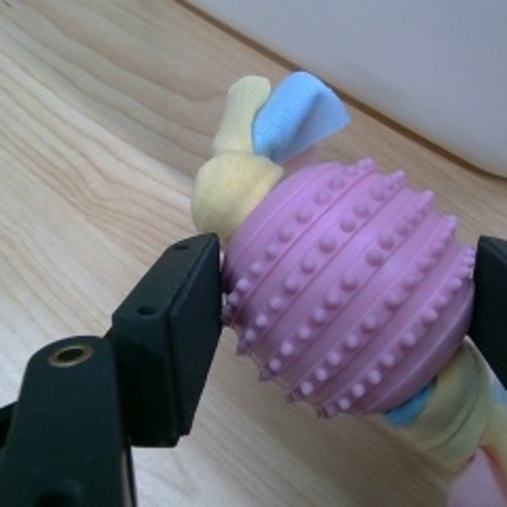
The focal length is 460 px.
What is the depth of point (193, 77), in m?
0.217
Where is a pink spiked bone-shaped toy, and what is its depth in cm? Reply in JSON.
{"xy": [349, 263], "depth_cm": 8.7}
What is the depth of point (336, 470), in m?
0.149
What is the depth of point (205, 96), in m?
0.212
